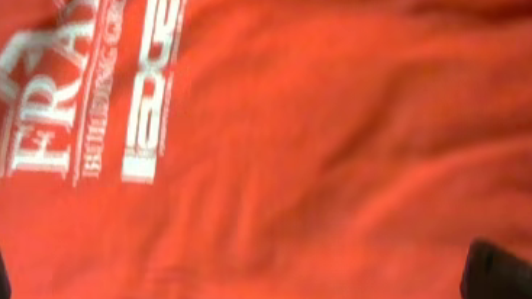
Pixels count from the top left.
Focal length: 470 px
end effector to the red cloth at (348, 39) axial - 151mm
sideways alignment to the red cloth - Right by 55mm
